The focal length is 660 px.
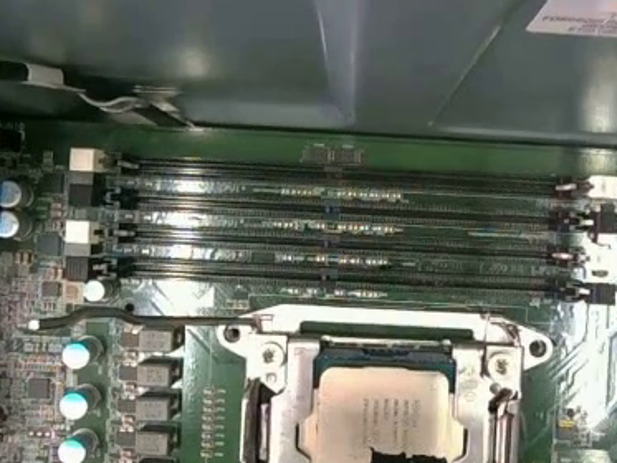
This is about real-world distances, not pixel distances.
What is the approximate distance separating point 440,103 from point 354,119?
35 millimetres

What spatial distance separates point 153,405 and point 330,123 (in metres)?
0.10

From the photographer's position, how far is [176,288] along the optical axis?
0.21 meters

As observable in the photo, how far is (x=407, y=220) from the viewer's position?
199mm

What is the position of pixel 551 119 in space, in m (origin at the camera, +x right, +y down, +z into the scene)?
(0.065, -0.030, 0.170)

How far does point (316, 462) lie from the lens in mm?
196

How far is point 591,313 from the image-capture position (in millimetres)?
197

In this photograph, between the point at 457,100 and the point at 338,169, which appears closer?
the point at 457,100

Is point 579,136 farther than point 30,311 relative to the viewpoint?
No

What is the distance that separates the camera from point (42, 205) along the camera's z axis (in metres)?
0.21

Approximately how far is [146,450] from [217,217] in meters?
0.07

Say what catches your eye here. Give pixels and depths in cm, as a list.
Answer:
- cpu (379, 419): 19.4 cm

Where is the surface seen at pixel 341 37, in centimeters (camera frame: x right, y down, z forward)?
(0.6, -3.5, 11.7)

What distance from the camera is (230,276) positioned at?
0.671 ft

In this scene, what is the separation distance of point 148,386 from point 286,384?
43 mm

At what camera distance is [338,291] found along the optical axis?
20.2 centimetres

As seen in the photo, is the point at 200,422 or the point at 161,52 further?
the point at 200,422

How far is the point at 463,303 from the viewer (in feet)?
0.65
